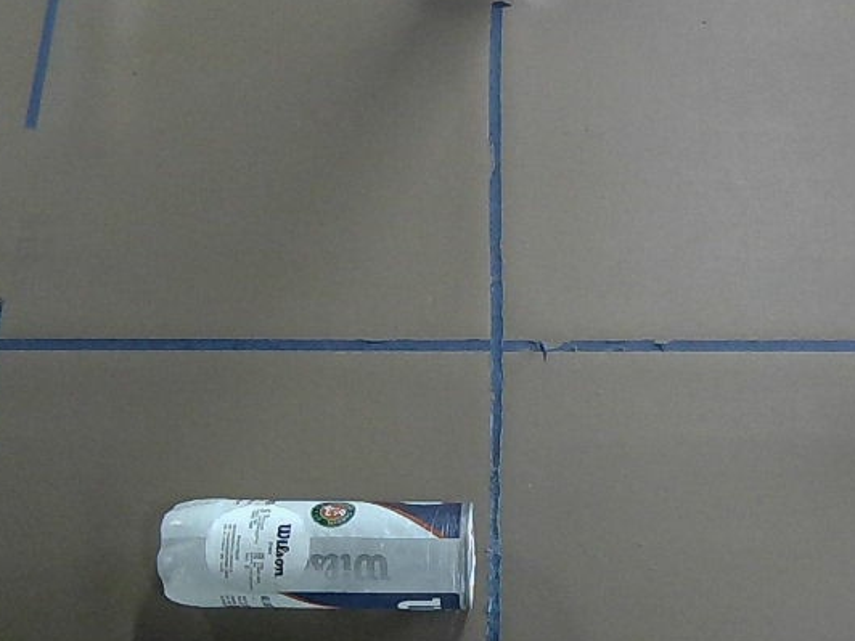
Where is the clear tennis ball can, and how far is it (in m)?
(214, 551), 0.762 m
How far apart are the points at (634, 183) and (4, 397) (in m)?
0.539
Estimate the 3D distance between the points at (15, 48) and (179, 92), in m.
0.156
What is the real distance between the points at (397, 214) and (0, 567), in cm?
41.6
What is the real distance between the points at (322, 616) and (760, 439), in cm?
35.8
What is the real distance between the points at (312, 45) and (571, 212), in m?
0.286
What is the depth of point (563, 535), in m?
0.840
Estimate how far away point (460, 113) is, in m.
0.977
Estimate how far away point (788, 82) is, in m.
0.988
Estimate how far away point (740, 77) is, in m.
0.989
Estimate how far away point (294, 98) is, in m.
0.980
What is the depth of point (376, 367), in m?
0.891
